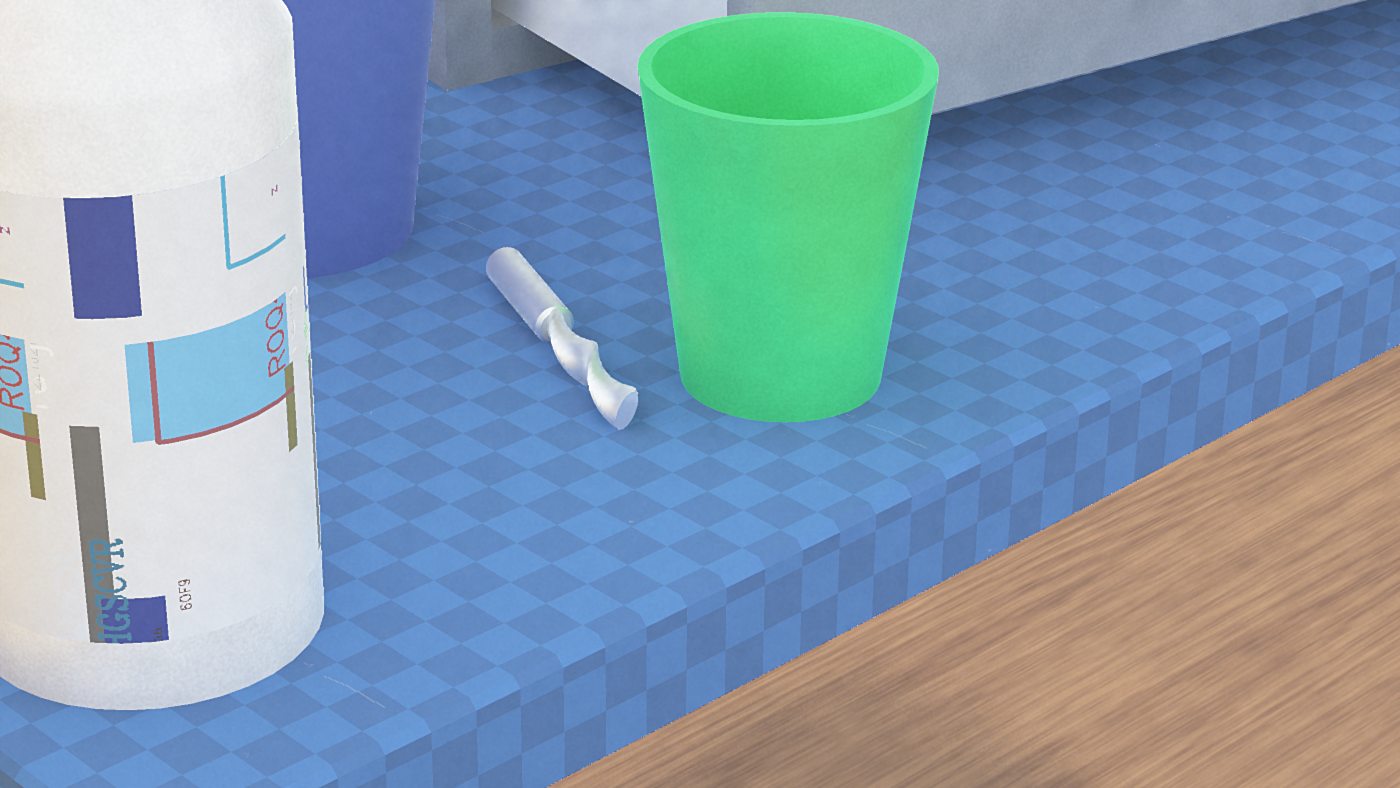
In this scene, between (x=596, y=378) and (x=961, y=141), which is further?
(x=961, y=141)

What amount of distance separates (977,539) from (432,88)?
0.250 m

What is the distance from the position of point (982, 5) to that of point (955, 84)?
0.86 inches

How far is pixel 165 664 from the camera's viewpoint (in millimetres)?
589

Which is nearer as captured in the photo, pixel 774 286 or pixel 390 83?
pixel 774 286

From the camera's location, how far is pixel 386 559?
2.108 feet

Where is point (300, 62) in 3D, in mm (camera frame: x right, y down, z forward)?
(-93, -77, 726)

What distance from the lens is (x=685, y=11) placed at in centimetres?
79.6

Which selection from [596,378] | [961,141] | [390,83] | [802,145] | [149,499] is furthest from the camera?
[961,141]

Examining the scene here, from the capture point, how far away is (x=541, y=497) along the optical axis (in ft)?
2.184

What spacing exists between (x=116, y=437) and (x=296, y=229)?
0.167 ft

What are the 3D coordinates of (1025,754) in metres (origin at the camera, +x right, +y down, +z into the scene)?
(0.180, 0.200, 1.723)

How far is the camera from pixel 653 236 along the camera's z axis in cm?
78.3

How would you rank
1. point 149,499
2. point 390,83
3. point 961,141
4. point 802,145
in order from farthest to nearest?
point 961,141, point 390,83, point 802,145, point 149,499

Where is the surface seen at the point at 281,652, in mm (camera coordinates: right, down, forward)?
(-81, 50, 604)

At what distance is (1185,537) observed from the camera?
6.346ft

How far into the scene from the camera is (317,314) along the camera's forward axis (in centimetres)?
74.2

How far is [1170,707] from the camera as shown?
1.766 meters

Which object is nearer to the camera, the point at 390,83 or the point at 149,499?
the point at 149,499

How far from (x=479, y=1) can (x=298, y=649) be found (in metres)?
0.297

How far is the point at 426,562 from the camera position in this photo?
0.641m

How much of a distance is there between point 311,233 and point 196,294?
0.644 feet

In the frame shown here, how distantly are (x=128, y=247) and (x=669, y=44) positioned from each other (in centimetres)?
18.2
